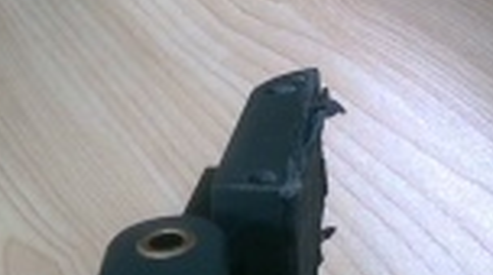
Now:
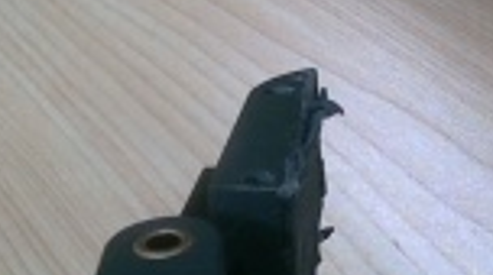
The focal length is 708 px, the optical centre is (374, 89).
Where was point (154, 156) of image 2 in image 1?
hidden
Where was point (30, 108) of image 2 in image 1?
[136, 171]
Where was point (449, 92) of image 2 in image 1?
out of view
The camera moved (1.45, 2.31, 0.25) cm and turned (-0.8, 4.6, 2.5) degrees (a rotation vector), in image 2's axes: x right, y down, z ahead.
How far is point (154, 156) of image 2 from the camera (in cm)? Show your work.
Same point in image 1: hidden, so can't triangulate
Depth ≈ 21.7 cm
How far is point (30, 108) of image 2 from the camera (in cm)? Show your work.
Same point in image 1: (136, 171)
Lens distortion: small
With the camera's turn undone = (136, 171) rotated by (0.8, -4.6, -2.5) degrees = (75, 175)
Disparity in y = 175 − 108 = 67 px
Pixels from centre = 175 − 89 = 86 px
Depth = (focal length × move down − pixels from centre × move ahead) / disparity = (708 × 2.31 − 86 × 0.25) / 67 = (1635.48 − 21.5) / 67 = 1613.98 / 67 = 24.1 cm
